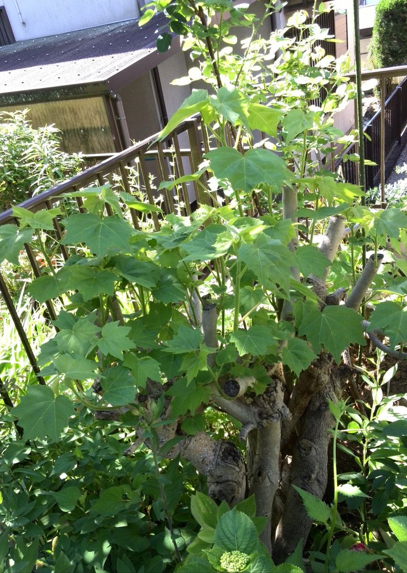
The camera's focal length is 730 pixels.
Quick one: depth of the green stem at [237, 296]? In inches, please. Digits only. 65.7
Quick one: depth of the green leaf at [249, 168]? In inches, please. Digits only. 64.9
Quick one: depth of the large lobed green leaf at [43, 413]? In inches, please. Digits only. 62.4
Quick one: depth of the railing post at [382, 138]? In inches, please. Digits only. 146.7
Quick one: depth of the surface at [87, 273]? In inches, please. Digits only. 67.5
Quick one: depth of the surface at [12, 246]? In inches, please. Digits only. 68.3
